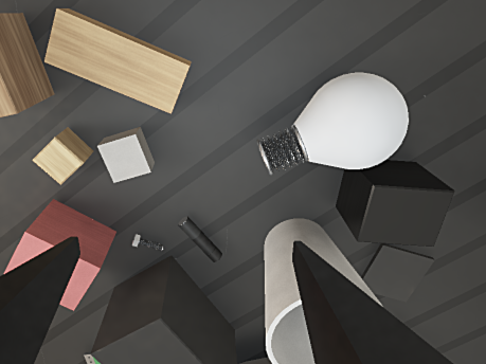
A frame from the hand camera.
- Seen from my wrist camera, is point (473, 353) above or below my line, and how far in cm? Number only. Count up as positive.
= -21.9
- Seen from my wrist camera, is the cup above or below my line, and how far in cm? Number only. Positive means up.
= -7.6
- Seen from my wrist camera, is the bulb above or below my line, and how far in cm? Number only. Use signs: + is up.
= +1.7
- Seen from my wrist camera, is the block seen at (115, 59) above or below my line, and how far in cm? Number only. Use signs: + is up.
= +5.0
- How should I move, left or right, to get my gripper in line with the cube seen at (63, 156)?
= left
